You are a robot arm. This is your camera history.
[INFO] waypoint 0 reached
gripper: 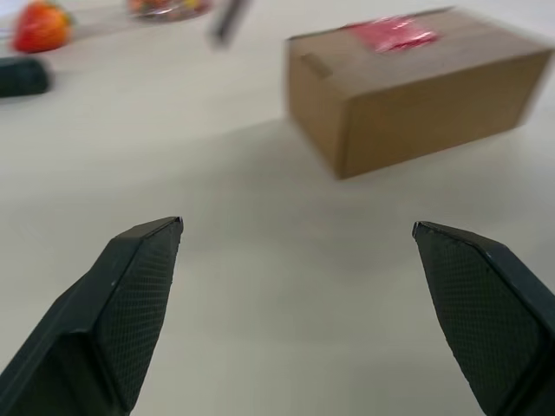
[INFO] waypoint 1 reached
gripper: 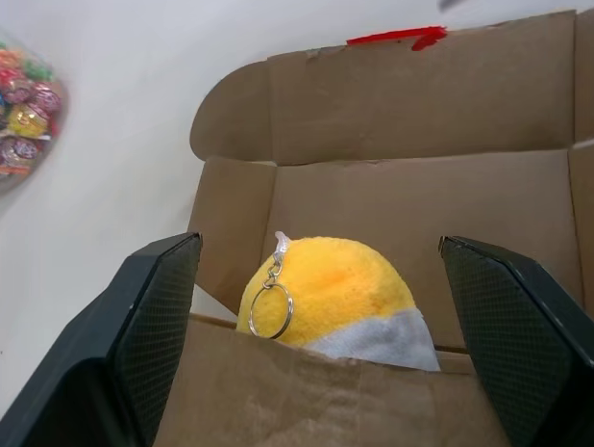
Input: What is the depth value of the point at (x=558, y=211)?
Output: 6.1 inches
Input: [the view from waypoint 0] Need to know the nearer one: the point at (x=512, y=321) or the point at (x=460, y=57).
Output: the point at (x=512, y=321)
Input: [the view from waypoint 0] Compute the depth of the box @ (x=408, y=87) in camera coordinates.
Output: 8.3 inches
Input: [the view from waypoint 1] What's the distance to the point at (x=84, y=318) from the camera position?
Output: 2.4 inches
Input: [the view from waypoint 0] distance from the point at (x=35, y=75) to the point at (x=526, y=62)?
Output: 17.3 inches
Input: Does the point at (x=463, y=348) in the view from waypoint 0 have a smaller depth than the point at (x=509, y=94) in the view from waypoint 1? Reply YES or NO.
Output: YES
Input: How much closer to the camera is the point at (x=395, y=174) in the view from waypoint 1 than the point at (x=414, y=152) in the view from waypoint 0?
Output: 2.2 inches
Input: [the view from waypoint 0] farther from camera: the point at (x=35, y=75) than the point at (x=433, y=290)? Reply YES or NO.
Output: YES
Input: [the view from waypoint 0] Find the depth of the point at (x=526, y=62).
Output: 8.8 inches
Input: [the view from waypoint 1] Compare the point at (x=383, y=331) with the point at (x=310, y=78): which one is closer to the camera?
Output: the point at (x=383, y=331)
